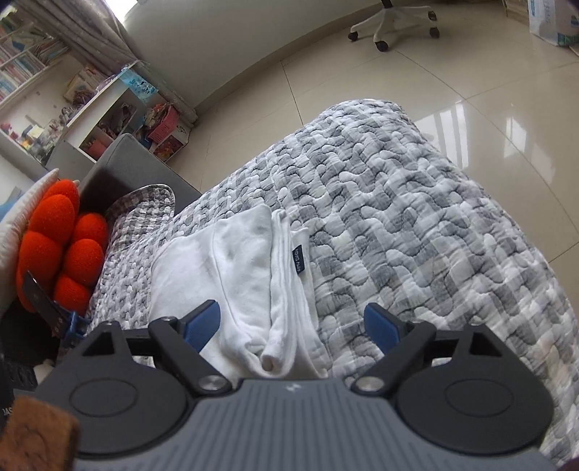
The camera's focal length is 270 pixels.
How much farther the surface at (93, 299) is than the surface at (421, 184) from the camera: 27.7 centimetres.
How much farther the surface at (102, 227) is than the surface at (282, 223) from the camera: 34.2 centimetres.
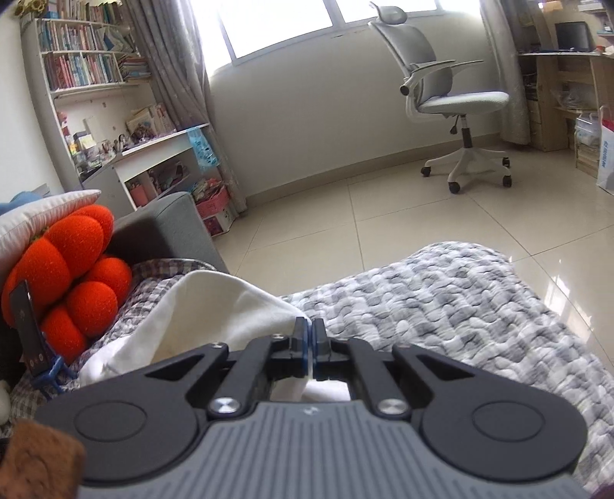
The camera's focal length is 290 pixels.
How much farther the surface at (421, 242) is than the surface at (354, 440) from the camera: 100.2 centimetres.
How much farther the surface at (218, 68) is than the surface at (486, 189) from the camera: 40.9 centimetres.
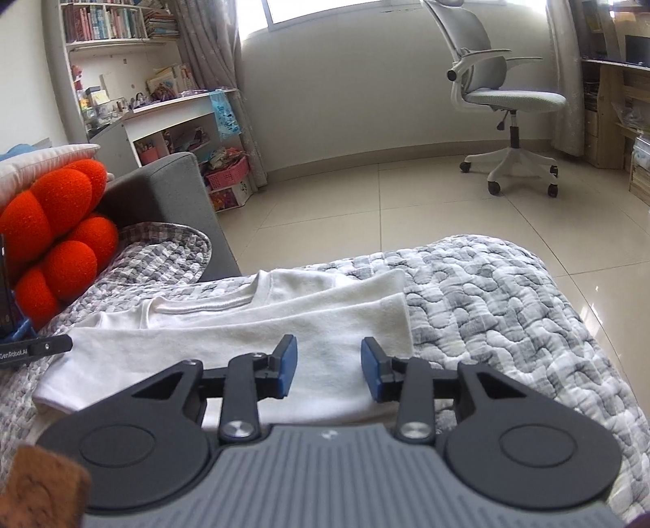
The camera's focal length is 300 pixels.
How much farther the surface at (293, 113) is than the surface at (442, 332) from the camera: 156.0 centimetres.
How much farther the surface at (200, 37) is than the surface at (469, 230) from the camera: 32.8 centimetres.
